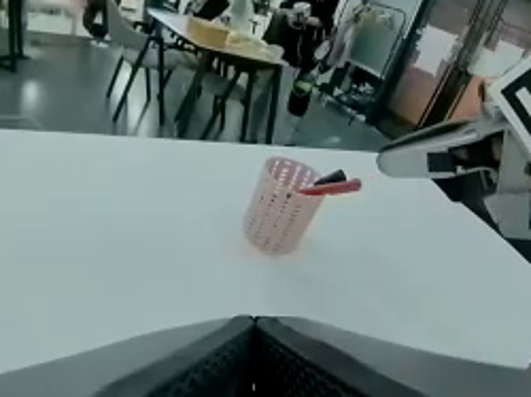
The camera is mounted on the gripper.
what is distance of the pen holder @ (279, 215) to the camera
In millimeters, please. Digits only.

381

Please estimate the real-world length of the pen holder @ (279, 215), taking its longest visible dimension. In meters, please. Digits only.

0.129

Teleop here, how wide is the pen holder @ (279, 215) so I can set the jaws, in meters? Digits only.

0.079

